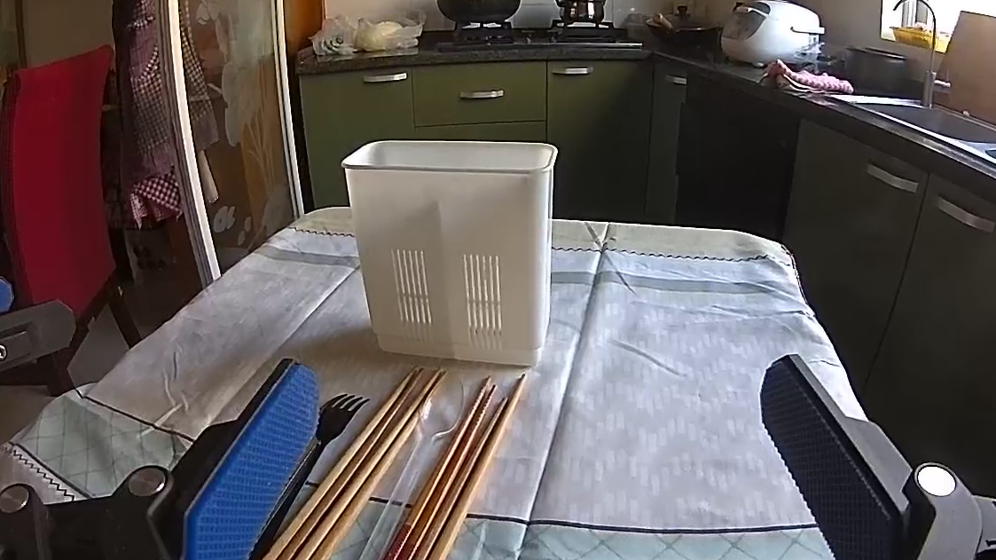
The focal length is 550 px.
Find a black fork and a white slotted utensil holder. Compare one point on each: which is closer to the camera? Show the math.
Black fork: at (335, 422), depth ~ 33.2 cm
White slotted utensil holder: at (452, 263), depth ~ 37.1 cm
Depths: 33.2 < 37.1
Answer: black fork
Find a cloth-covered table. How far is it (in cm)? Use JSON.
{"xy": [670, 342], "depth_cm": 42.8}
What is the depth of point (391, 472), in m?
0.302
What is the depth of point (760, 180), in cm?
128.6
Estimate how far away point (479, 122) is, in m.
1.884
